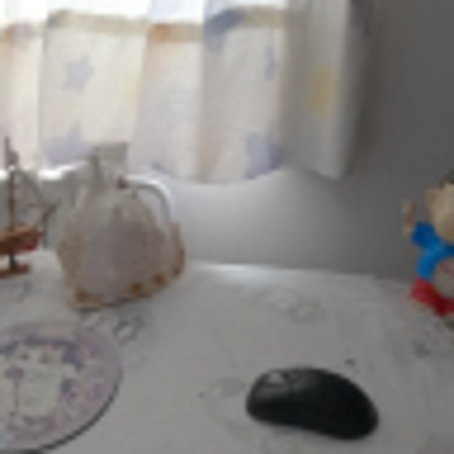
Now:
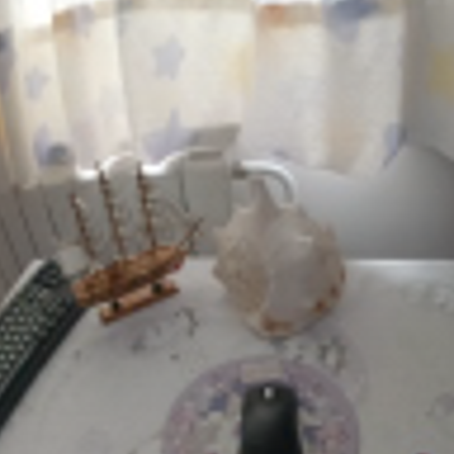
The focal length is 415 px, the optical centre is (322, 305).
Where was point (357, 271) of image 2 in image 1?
[197, 270]
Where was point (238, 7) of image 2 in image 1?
[142, 31]
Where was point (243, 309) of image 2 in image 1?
[68, 284]
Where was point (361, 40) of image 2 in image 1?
[227, 49]
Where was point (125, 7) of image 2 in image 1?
[51, 24]
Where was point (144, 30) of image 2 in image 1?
[61, 46]
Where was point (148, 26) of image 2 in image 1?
[66, 42]
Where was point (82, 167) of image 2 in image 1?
out of view
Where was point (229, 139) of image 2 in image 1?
[121, 155]
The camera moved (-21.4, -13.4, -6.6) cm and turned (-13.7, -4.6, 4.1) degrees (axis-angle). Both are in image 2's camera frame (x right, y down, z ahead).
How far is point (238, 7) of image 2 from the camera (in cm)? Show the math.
In image 1: (142, 31)
Lens distortion: too large to triangulate
Depth by eye: about 60.1 cm
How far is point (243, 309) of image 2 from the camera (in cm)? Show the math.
In image 1: (68, 284)
Lens distortion: too large to triangulate
Depth by eye: about 58.6 cm
